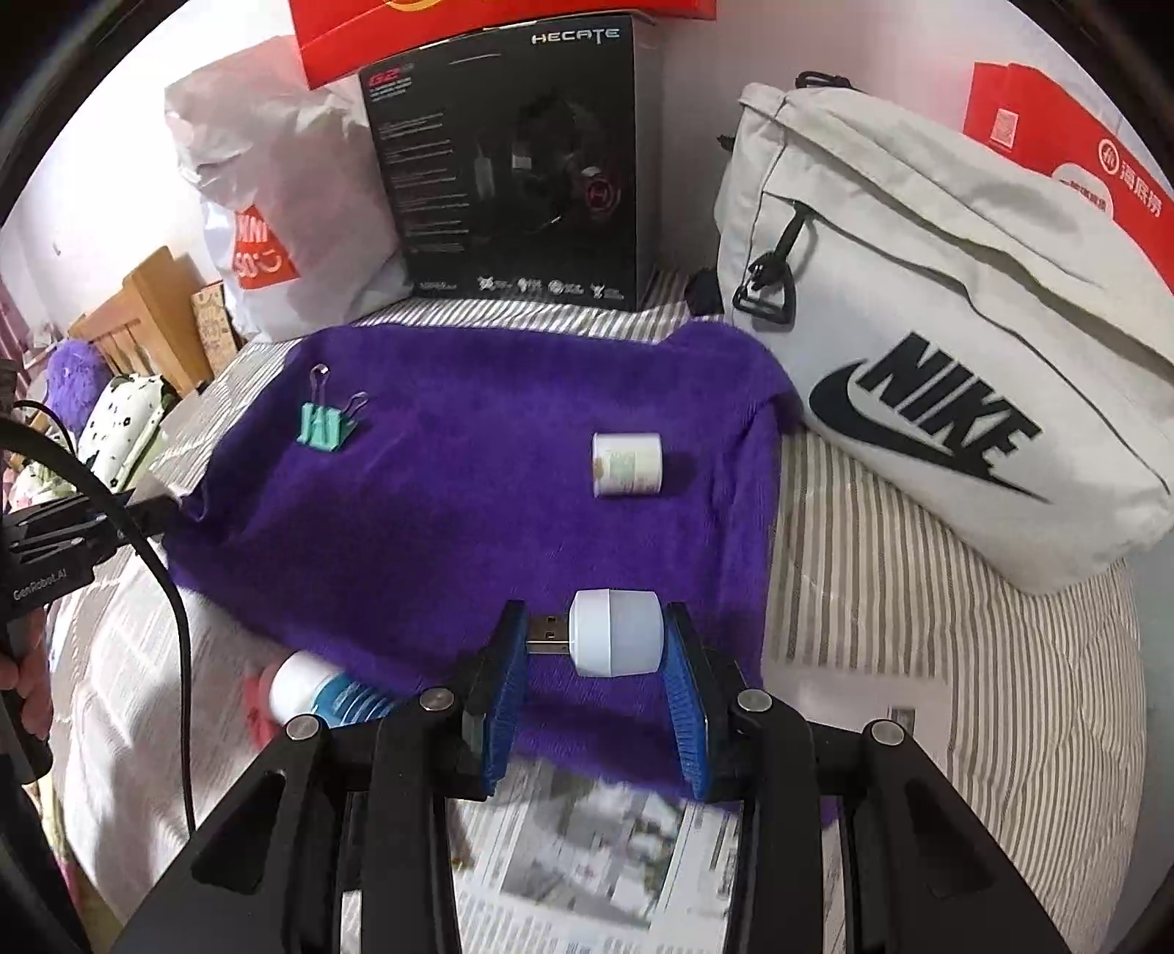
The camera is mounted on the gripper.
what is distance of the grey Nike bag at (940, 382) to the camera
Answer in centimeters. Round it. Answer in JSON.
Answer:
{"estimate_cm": 16}
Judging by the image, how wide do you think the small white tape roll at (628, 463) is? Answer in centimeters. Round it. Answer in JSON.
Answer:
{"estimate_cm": 3}
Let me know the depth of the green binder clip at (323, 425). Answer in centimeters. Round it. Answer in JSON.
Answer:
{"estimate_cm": 25}
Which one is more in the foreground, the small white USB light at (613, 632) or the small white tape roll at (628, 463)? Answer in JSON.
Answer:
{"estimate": "small white USB light"}
